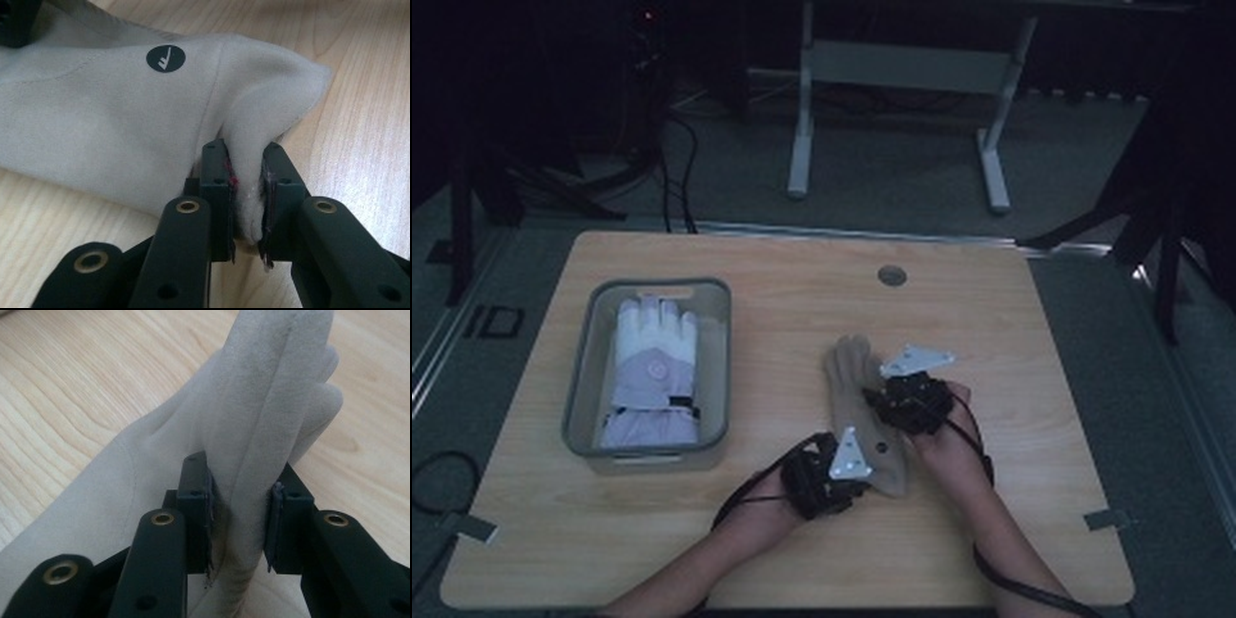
<question>What depth would a depth sensor at the camera report for the fabric located at x=103, y=122?</question>
<answer>From where the picture was taken, the fabric located at x=103, y=122 is about 117 mm away.</answer>
<question>Answer this for the image: the round black logo located at x=166, y=58 closer to the camera than the spot at pixel x=249, y=226?</question>
<answer>no</answer>
<question>So how far is the round black logo located at x=166, y=58 from the fabric located at x=103, y=122?</question>
<answer>Measured in 3D, the distance from the round black logo located at x=166, y=58 to the fabric located at x=103, y=122 is 41 mm.</answer>
<question>What distance is there between the spot at pixel x=341, y=56 and the spot at pixel x=249, y=226?</question>
<answer>The distance of the spot at pixel x=341, y=56 from the spot at pixel x=249, y=226 is about 109 mm.</answer>
<question>From this vantage point, how far off is the spot at pixel x=348, y=40?</question>
<answer>The scene depth at the spot at pixel x=348, y=40 is 147 mm.</answer>
<question>Out of the spot at pixel x=327, y=130 and the spot at pixel x=125, y=196, which is closer in?</question>
<answer>Depth-wise, of the spot at pixel x=327, y=130 and the spot at pixel x=125, y=196, the nearer is the spot at pixel x=125, y=196.</answer>
<question>What's the distance to the spot at pixel x=341, y=56 from the camera position?</question>
<answer>The scene depth at the spot at pixel x=341, y=56 is 143 mm.</answer>
<question>How far does the spot at pixel x=263, y=282 lie from the point of view of this shot?</question>
<answer>From the lens, the spot at pixel x=263, y=282 is about 102 mm away.</answer>
